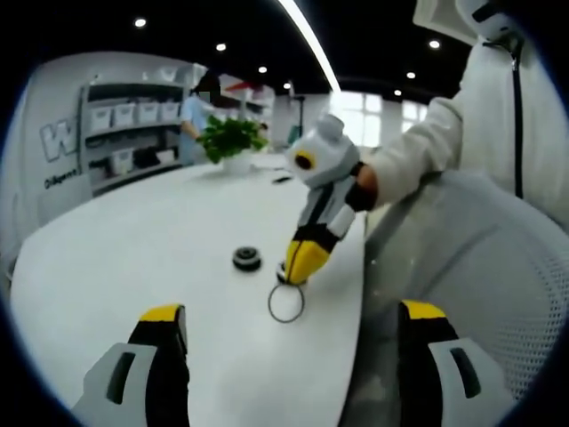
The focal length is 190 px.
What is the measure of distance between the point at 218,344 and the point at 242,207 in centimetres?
38.2

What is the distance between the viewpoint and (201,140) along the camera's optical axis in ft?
2.485

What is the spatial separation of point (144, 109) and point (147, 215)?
6.507 feet

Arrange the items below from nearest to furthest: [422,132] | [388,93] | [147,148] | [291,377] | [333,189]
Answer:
[291,377], [333,189], [422,132], [147,148], [388,93]

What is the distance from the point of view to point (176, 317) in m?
0.078

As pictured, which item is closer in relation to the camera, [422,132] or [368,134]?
[422,132]

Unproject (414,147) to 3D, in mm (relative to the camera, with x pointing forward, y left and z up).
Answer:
(243, -204, 117)

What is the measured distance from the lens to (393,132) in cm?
418.4

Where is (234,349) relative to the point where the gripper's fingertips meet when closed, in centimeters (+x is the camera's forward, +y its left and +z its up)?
(3.3, 5.8, -6.9)

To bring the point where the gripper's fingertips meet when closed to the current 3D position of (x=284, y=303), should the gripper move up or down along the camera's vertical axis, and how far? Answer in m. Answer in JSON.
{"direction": "down", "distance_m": 0.043}

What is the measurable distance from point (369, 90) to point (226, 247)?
566.9 cm

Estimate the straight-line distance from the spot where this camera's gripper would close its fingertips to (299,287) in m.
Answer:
0.115

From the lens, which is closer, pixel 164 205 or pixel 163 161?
pixel 164 205

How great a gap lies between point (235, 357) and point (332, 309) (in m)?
0.123

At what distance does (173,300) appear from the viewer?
0.193 m

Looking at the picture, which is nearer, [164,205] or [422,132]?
[422,132]

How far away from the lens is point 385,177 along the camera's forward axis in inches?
9.15

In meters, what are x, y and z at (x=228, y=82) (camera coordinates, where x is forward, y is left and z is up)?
(3.101, 1.305, 2.903)

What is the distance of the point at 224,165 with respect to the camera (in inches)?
34.66

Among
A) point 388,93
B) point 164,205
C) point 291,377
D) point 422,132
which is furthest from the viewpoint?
point 388,93

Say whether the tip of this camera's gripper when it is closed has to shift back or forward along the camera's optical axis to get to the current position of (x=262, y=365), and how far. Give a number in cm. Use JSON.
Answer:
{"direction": "forward", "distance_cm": 2.0}

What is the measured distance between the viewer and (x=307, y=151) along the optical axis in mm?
203

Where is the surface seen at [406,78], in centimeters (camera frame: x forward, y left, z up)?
(279.8, -268.7, 321.0)

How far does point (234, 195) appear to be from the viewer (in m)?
0.594

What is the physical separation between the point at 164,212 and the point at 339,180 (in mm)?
473

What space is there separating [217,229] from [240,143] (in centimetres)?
56.4

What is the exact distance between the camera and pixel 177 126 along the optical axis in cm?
237.6
